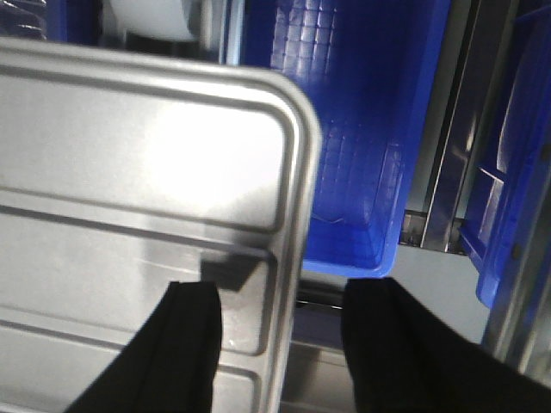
From the viewpoint of this photo, the surface at (6,335) is 142 mm away.
The direct distance between the surface at (6,335) and the surface at (253,290) works out to 86 mm.
The distance from the camera to the surface at (234,295) is 128 mm.
The estimated depth of the surface at (393,245) from the camera is 495 mm.
